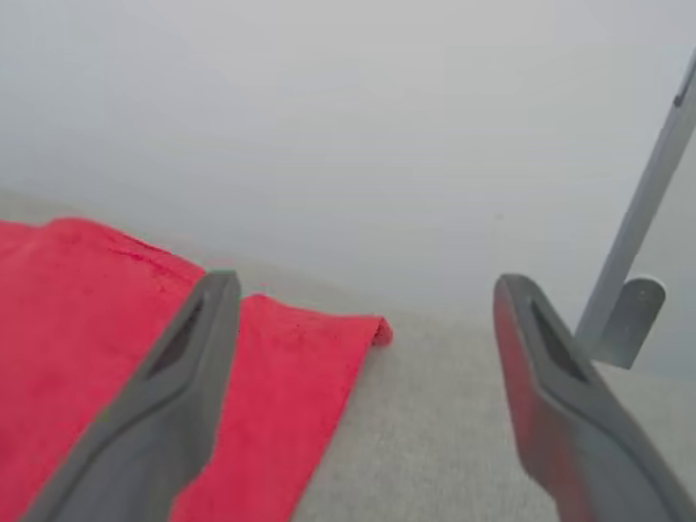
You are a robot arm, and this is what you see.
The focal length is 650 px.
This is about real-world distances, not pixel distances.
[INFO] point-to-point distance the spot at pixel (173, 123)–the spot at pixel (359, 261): 9.8 in
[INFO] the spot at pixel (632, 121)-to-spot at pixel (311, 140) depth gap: 4.8 in
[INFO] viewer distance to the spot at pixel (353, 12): 21.4 in
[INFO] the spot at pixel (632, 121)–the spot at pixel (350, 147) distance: 10.2 in
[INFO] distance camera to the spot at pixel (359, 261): 28.3 in
